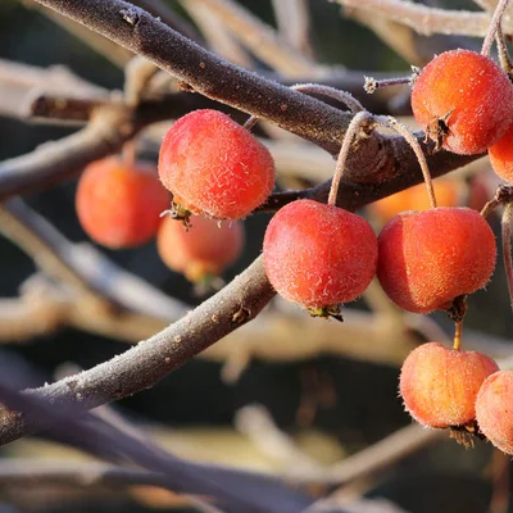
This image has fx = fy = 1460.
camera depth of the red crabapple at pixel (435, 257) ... 12.1 inches
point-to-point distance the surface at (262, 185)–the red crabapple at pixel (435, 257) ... 1.6 inches
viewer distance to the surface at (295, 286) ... 11.9 inches
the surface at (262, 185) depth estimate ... 12.2 inches
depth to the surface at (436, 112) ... 12.0 inches
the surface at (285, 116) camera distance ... 12.0 inches
